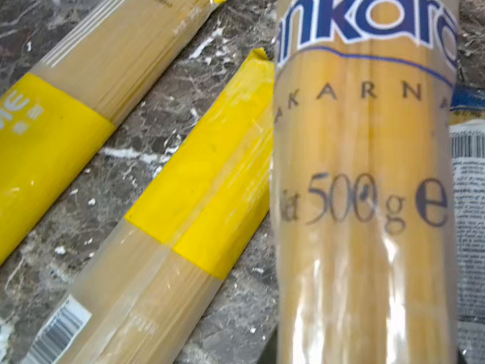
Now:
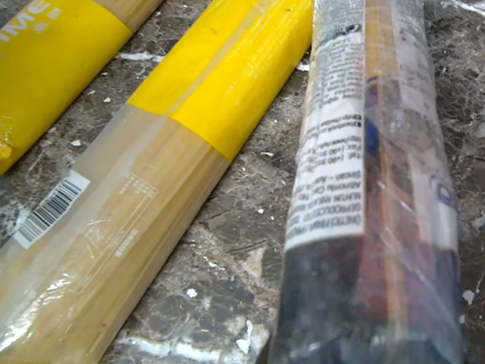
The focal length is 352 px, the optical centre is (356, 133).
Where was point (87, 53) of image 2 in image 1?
[72, 155]
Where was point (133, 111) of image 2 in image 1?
[132, 230]
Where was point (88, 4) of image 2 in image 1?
[73, 103]
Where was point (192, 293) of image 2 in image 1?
out of view
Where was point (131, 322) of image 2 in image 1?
out of view
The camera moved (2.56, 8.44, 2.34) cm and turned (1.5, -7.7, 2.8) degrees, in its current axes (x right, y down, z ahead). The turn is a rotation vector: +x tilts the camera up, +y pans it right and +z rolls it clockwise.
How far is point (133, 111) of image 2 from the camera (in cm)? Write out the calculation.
Match in image 1: (132, 230)
Lens distortion: small, but non-square pixels can throw off triangulation
Depth ≈ 20.9 cm
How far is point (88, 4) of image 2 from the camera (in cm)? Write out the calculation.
Match in image 1: (73, 103)
Lens distortion: small, but non-square pixels can throw off triangulation
Depth ≈ 25.7 cm
